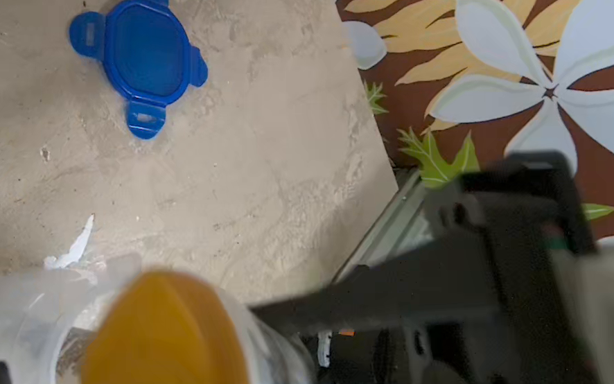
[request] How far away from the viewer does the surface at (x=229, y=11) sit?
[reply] Roughly 43.9 centimetres.
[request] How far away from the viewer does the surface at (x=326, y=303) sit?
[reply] Roughly 13.3 centimetres.
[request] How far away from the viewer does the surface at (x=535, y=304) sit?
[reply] Roughly 13.1 centimetres.
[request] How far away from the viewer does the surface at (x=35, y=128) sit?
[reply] Roughly 28.2 centimetres.
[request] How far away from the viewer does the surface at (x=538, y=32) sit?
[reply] Roughly 56.9 centimetres.
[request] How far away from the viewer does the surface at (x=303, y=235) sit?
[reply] Roughly 50.8 centimetres.
